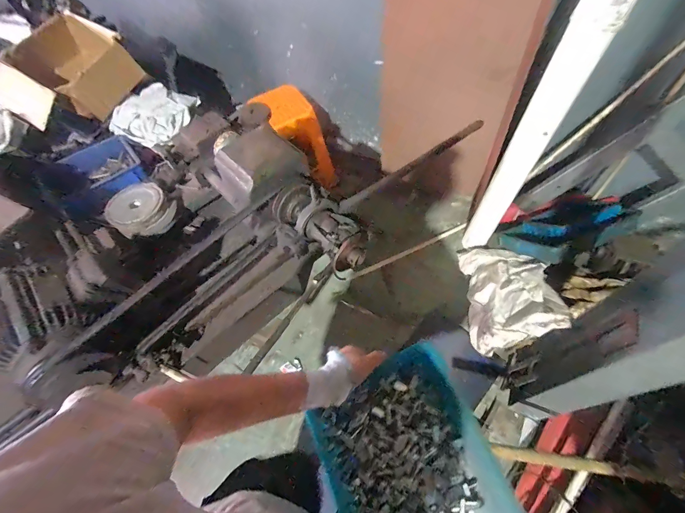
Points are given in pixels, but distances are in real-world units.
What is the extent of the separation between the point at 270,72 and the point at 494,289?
67.04 inches

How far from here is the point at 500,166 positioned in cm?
123.2

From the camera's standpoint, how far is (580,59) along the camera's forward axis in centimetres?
86.5

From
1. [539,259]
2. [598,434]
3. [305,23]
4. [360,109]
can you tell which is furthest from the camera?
[360,109]

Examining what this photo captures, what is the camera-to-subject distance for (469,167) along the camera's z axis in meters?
1.778

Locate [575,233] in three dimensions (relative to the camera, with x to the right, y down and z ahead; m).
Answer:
(1.038, -0.101, 1.441)

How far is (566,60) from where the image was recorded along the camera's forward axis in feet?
2.899

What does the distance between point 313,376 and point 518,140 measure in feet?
3.637

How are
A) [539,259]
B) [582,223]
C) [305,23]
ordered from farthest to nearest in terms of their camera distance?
[305,23], [582,223], [539,259]

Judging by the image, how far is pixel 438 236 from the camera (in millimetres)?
1724

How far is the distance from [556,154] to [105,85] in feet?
6.263

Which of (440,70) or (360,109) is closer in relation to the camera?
(440,70)

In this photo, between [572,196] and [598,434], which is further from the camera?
[572,196]

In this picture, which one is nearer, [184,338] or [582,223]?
[184,338]

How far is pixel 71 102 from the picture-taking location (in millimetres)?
1240

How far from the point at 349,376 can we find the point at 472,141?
1.626 metres

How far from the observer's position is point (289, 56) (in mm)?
1756

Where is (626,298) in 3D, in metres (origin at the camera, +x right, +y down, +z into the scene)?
(0.716, 0.105, 0.815)

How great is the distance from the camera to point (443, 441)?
1.650 ft

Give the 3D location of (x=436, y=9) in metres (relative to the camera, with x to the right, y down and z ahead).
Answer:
(0.465, -1.219, 1.595)

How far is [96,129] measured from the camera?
1362mm

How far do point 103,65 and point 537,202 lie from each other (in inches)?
74.24

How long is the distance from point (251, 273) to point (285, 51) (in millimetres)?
1531
